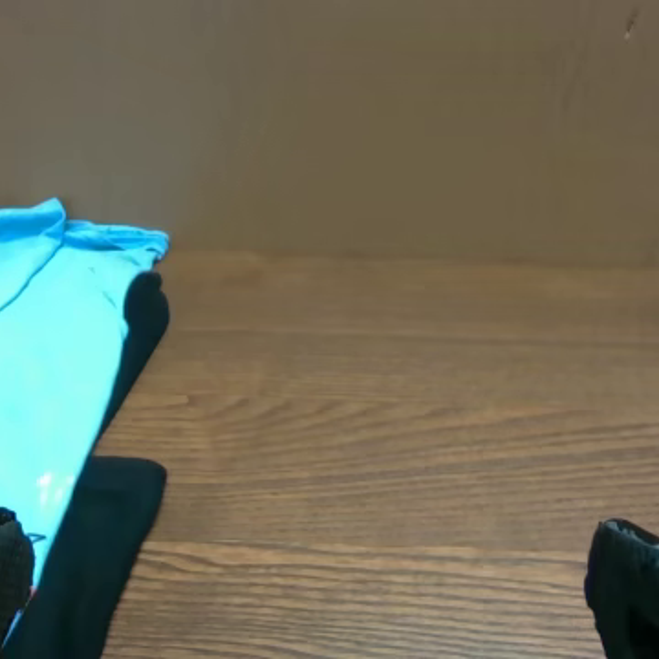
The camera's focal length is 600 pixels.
### If we only count the gripper's forward direction, how far is the black garment @ (114, 506) from the fingertips? [centimeters]
16.3 centimetres.

### Which direction and how far sideways to align the fingertips with the black garment @ (114, 506)? [centimeters]
Left 10.0 centimetres.

